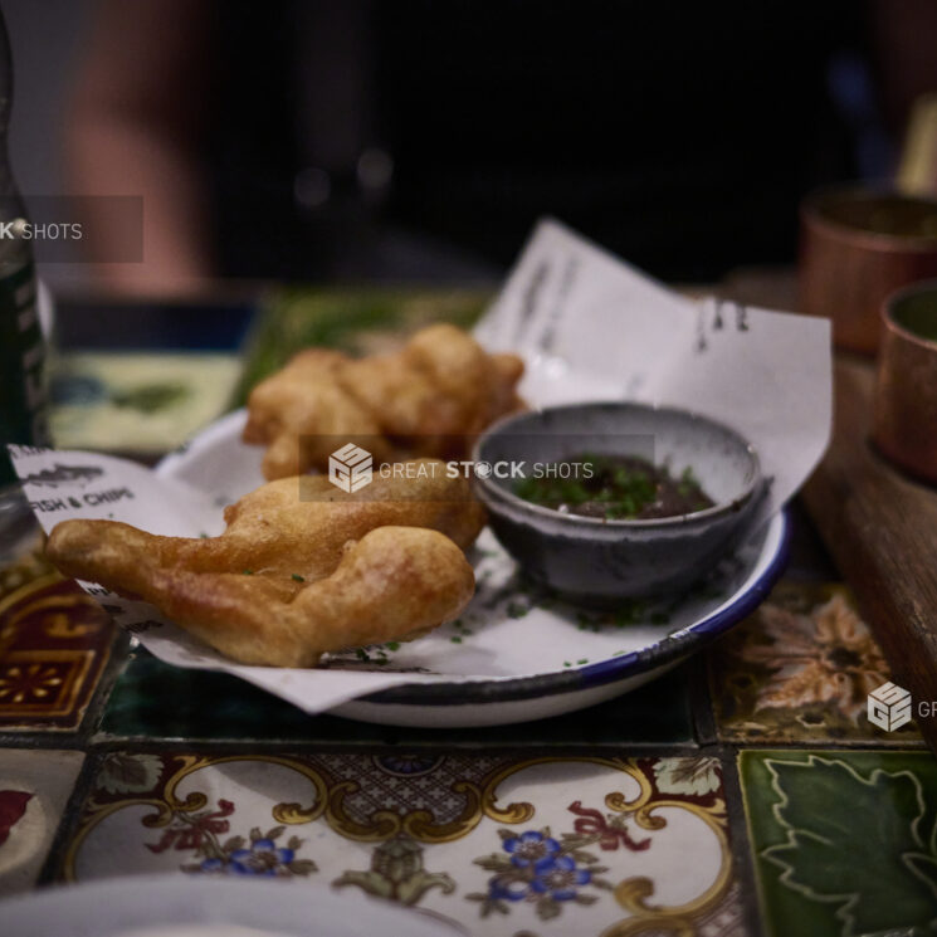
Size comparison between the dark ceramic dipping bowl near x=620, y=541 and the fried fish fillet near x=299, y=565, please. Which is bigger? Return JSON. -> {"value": "fried fish fillet"}
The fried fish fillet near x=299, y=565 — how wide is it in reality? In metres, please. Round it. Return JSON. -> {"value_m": 0.06}
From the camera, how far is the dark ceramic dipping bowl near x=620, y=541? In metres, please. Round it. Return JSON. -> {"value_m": 0.56}
